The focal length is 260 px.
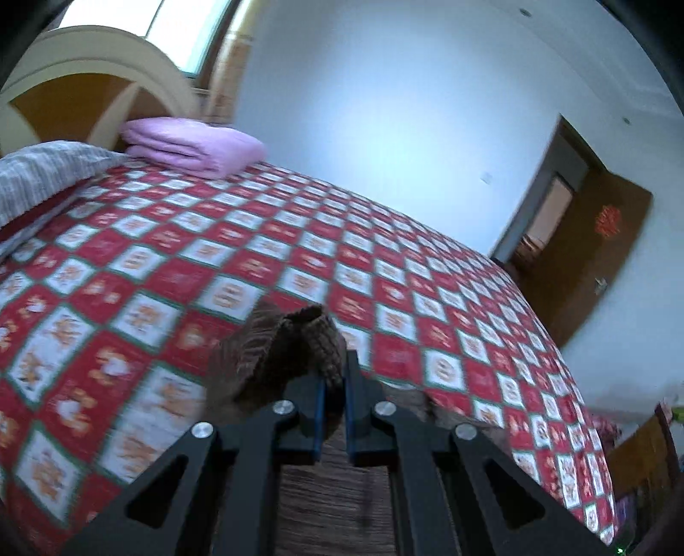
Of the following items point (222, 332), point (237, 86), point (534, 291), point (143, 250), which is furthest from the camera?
point (534, 291)

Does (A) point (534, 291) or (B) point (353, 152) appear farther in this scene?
(A) point (534, 291)

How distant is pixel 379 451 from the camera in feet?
0.205

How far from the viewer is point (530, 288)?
2.317m

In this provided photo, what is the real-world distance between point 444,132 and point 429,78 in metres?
0.462

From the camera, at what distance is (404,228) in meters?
1.022

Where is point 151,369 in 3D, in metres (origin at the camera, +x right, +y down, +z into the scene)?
(-0.209, 0.089, 0.236)

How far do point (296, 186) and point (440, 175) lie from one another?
4.618 feet

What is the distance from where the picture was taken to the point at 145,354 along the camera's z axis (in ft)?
0.809

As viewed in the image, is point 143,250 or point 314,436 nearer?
point 314,436

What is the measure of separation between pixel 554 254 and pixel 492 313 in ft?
7.790

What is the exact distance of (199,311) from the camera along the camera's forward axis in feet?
1.079

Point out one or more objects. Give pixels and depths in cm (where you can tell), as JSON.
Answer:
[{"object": "arched wooden headboard", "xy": [86, 86]}, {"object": "folded lilac blanket", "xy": [192, 145], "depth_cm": 66.2}, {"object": "brown knit sweater", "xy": [295, 347], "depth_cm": 11.1}]

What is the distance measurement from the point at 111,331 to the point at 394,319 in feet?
1.554

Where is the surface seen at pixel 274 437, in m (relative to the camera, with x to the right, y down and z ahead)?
(-0.017, 0.041, 0.064)

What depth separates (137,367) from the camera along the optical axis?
0.751 feet

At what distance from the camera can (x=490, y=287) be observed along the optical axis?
874 millimetres

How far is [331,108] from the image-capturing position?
1.581m
